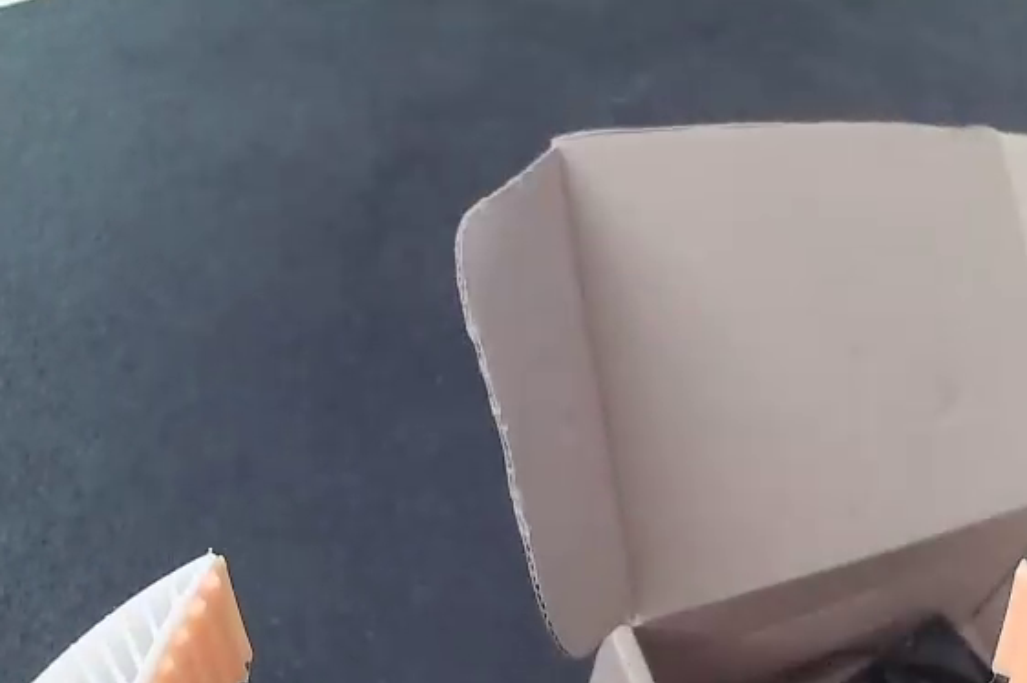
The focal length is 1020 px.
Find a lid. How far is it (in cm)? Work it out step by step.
Pixel: (786, 351)
Edge pixels: (786, 124), (896, 545)
Apparent size = sqrt((896 - 786)**2 + (545 - 124)**2) = 435 px
Real size ~ 12.8 cm
Distance from the camera = focal length * real size / apparent size = 1020 * 12.8 / 435 = 30.0 cm
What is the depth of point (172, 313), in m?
0.41
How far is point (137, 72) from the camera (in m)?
0.54
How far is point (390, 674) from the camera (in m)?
0.33
